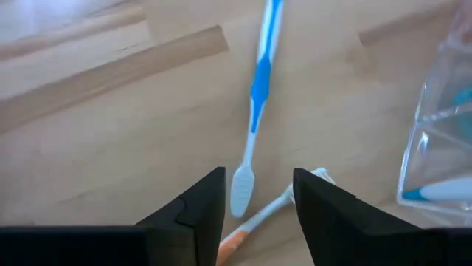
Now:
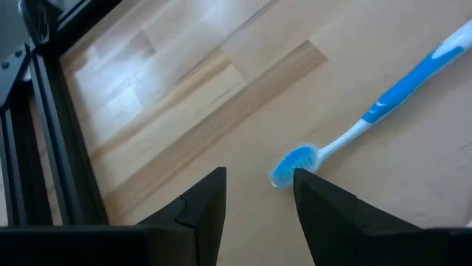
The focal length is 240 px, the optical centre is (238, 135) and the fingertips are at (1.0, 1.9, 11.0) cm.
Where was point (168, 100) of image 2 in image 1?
[71, 32]
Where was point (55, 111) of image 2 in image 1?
out of view
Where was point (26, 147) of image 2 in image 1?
out of view
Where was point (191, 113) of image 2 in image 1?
[93, 54]
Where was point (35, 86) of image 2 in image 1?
out of view
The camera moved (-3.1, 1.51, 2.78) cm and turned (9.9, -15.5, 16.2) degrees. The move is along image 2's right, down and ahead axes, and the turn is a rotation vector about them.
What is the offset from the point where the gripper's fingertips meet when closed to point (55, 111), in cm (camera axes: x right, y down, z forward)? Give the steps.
Match in image 1: out of view, so can't triangulate
Depth ≈ 21.5 cm
Right of the camera ≈ -16.6 cm
Down from the camera ≈ -2.1 cm
From the fingertips = (right, down, depth) - fingertips = (-16.6, -2.1, 21.5) - (1.0, 1.9, 11.0) = (-17.6, -4.0, 10.5) cm
Would closing now pinch that exact spot? no
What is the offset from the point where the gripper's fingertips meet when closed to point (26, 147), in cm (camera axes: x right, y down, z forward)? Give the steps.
Match in image 1: out of view, so can't triangulate
Depth ≈ 22.9 cm
Right of the camera ≈ -20.5 cm
Down from the camera ≈ 1.2 cm
From the fingertips = (right, down, depth) - fingertips = (-20.5, 1.2, 22.9) - (1.0, 1.9, 11.0) = (-21.5, -0.7, 11.9) cm
Would closing now pinch that exact spot? no
